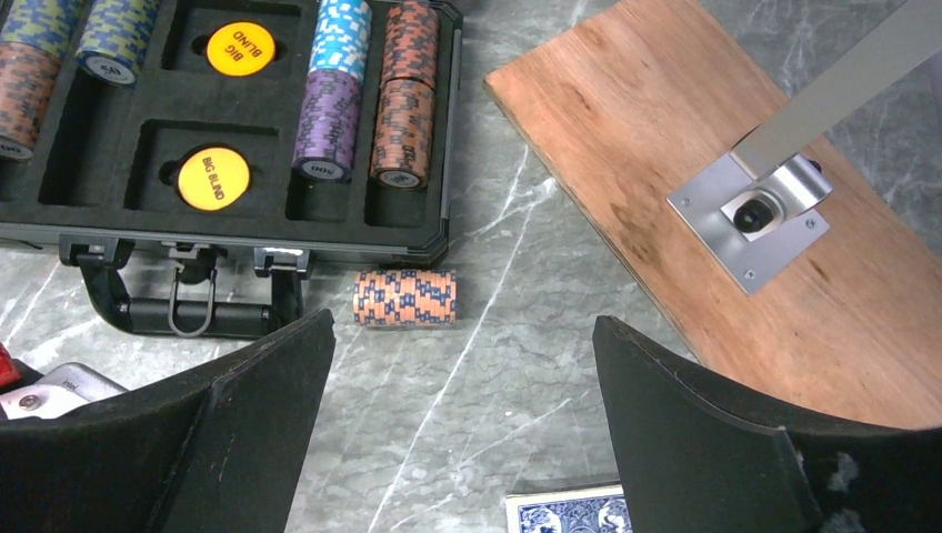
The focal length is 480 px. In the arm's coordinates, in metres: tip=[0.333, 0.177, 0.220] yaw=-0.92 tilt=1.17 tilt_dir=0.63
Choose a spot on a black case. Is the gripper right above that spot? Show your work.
Black case: pixel (92, 204)
Where the gripper would land: (456, 375)
Gap right in the image ≈ -0.254 m
Gap up in the image ≈ 0.109 m
Image right, in the arm's axes = (cos(yaw), sin(yaw)) = (cos(-0.92), sin(-0.92)) = (0.606, -0.796)
Image up, in the arm's axes = (-sin(yaw), cos(yaw)) = (0.796, 0.606)
Move = gap right × image right + gap up × image up = -0.254 × (0.606, -0.796) + 0.109 × (0.796, 0.606) = (-0.067, 0.268) m
New position = tip + move = (0.333, 0.177) + (-0.067, 0.268) = (0.266, 0.445) m
Distance to move = √((-0.067)² + 0.268²) = 0.276 m
Lined up (within 0.02 m)? 0.276 ≥ 0.02, so no
